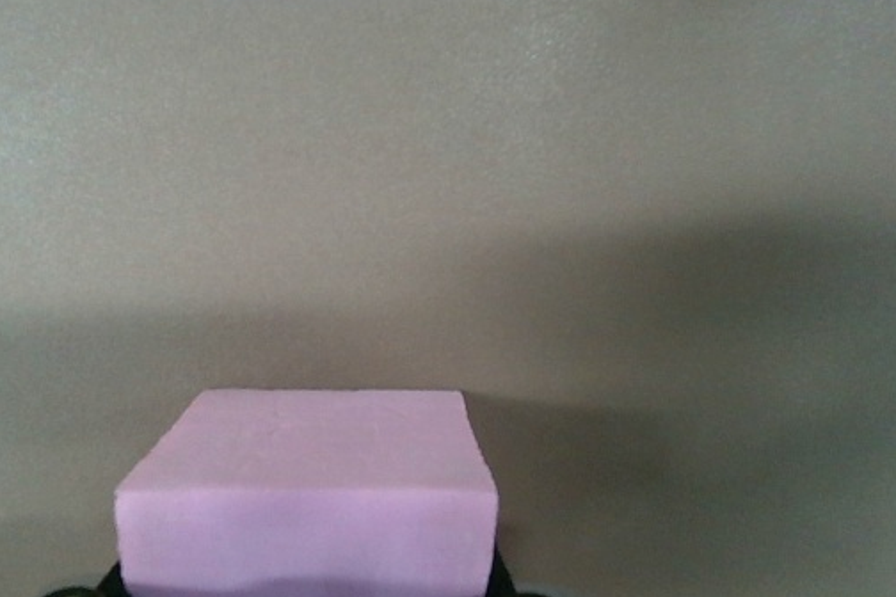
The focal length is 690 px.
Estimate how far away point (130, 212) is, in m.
0.161
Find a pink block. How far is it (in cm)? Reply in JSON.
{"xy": [306, 532], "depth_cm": 11.8}
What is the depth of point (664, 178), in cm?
15.8
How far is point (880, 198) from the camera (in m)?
0.158
